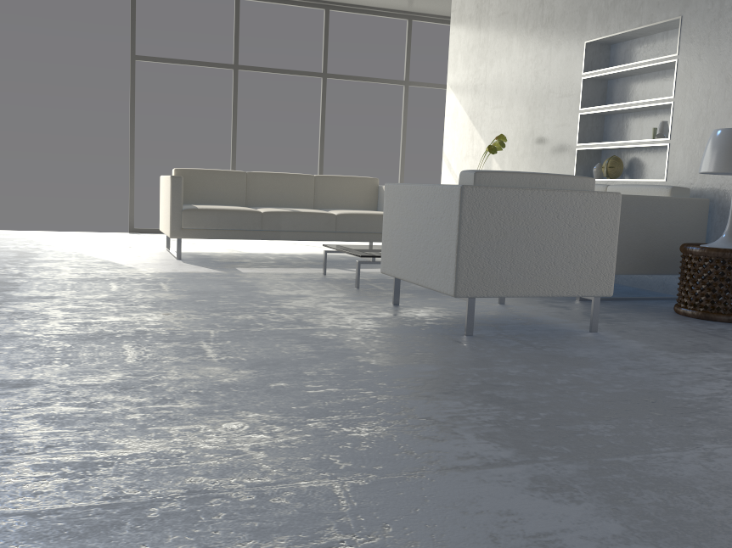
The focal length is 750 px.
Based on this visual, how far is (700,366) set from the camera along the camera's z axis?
264cm

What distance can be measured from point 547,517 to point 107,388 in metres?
1.22

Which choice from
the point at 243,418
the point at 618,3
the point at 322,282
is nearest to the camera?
the point at 243,418

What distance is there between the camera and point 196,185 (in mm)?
5863

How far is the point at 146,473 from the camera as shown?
4.73 ft

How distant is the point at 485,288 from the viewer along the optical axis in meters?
2.98

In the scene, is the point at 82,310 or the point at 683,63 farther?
the point at 683,63

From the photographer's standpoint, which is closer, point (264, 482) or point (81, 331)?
point (264, 482)

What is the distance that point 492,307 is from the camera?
3.78m

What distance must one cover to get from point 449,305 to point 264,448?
2257 mm

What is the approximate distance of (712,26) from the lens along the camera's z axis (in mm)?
4363

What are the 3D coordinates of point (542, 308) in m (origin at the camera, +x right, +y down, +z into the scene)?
(0.89, 0.17, 3.83)

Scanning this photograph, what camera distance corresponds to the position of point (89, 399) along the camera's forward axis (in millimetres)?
1903

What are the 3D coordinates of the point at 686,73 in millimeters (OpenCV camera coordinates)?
(1905, -1194, 4544)

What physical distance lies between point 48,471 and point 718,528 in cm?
123

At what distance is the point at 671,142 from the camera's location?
15.3 ft

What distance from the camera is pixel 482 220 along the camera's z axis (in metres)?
2.94

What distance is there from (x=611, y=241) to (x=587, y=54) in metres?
2.76

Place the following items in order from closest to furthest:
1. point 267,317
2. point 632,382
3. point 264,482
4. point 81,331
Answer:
1. point 264,482
2. point 632,382
3. point 81,331
4. point 267,317

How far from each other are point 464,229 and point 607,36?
300cm

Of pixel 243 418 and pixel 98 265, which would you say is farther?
pixel 98 265

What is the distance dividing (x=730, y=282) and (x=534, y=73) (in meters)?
2.95

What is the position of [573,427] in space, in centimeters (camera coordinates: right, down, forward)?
(51, 38, 187)
